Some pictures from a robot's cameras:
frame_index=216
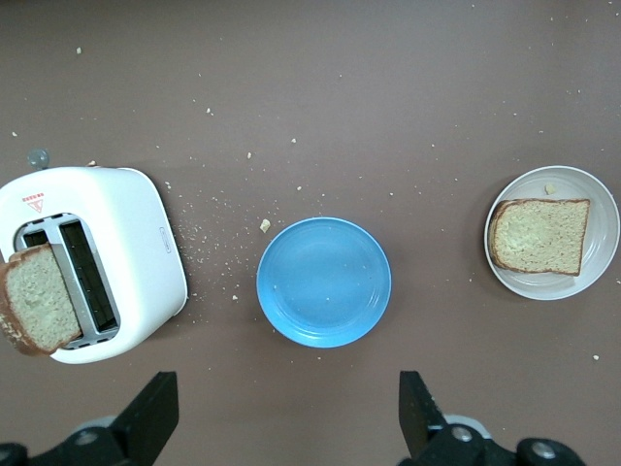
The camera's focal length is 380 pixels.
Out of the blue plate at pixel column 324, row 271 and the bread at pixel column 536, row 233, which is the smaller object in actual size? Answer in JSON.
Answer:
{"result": "bread"}
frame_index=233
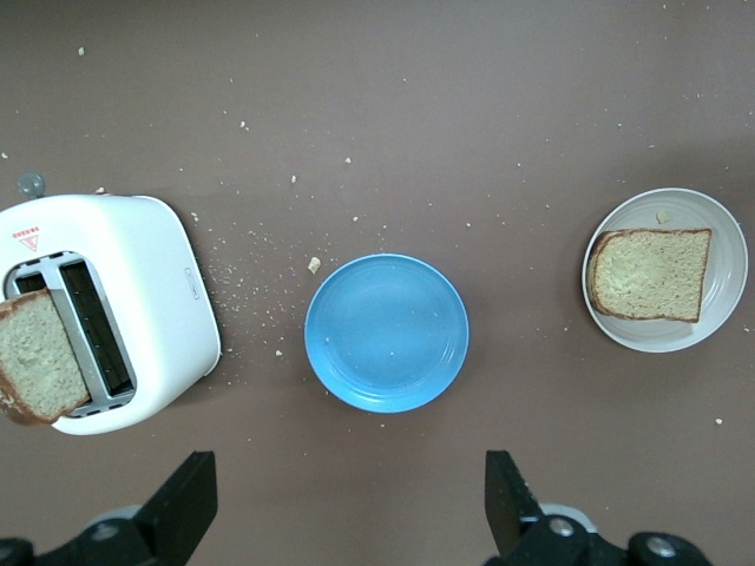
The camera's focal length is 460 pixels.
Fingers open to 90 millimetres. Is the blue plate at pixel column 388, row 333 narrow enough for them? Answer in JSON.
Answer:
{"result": false}
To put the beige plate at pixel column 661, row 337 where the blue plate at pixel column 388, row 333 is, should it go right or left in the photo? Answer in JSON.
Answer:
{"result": "left"}
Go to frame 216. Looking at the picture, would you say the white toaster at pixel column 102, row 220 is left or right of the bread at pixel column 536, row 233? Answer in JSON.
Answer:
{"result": "left"}
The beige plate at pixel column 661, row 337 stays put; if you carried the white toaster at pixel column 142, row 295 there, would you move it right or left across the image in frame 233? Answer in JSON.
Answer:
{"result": "right"}
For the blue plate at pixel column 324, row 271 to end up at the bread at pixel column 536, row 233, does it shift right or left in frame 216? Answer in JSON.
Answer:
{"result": "right"}
